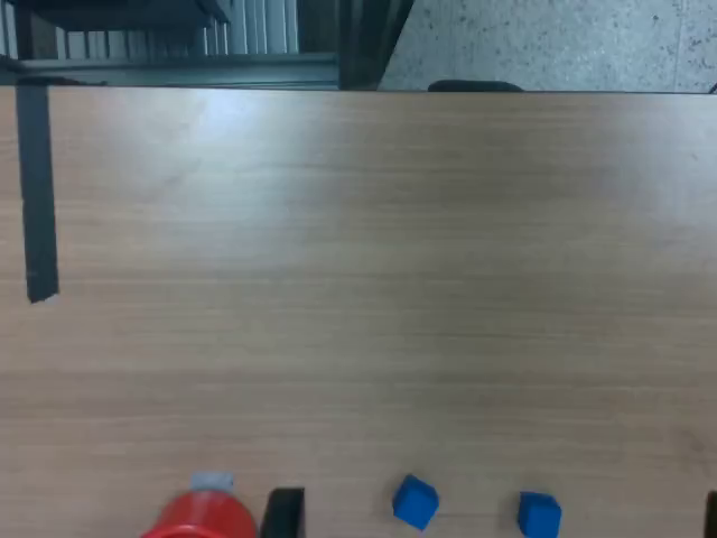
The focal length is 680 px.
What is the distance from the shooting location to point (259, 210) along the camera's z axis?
51.0 cm

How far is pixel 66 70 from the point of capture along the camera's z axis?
105.1 cm

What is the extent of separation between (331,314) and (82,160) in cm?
21.3

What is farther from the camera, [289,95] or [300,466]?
[300,466]

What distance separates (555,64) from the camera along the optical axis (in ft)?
4.120

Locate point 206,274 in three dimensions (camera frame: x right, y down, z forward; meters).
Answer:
(-0.113, 0.002, 0.515)

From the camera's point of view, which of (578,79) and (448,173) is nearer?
(448,173)

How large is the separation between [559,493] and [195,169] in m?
0.377

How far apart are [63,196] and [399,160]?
0.248 m

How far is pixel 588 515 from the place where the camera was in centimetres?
54.8

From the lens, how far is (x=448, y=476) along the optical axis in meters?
0.541

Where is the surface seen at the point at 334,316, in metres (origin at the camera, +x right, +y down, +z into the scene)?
(-0.018, 0.035, 0.522)

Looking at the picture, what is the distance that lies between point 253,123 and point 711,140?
0.339m

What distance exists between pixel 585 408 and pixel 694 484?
109mm

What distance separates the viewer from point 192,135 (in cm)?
50.2

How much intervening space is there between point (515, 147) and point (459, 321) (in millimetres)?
137

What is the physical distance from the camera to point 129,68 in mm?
1047

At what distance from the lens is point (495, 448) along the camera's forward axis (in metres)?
0.539

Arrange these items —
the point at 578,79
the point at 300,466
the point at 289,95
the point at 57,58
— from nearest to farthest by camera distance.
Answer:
1. the point at 289,95
2. the point at 300,466
3. the point at 57,58
4. the point at 578,79

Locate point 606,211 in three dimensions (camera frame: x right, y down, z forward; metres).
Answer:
(0.187, -0.045, 0.518)

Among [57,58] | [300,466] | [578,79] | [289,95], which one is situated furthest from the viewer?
[578,79]

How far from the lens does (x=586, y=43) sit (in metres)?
1.251

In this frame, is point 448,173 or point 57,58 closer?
point 448,173
